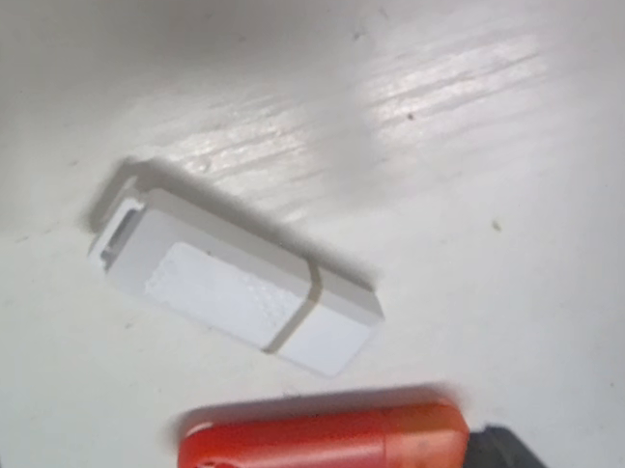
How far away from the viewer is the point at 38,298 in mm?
124

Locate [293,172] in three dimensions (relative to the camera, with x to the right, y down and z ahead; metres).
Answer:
(-0.004, -0.011, 0.115)

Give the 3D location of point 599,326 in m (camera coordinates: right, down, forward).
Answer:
(0.059, 0.016, 0.149)

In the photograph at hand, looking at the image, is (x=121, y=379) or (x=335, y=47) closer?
(x=335, y=47)

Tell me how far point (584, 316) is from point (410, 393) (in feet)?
0.130

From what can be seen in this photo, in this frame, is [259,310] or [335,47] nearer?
[335,47]

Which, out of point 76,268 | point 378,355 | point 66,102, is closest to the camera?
point 66,102

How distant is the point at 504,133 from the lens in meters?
0.116

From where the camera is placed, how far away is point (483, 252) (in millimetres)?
132

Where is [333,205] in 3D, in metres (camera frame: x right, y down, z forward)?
(0.003, -0.006, 0.121)

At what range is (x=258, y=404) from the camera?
0.494ft

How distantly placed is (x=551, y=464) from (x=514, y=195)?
0.080 metres

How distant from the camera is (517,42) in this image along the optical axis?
0.105m

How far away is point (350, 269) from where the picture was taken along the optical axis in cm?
13.1

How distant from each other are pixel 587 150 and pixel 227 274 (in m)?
0.067

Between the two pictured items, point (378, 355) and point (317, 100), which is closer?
point (317, 100)

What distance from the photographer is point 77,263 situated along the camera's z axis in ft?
0.394

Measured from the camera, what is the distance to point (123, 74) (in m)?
0.099

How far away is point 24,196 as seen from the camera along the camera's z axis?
109mm

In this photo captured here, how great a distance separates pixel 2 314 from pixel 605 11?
0.118 meters

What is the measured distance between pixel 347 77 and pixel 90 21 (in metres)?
0.042

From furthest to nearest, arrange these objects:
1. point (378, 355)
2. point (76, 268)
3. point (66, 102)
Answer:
point (378, 355) > point (76, 268) > point (66, 102)

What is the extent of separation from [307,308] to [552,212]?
49mm
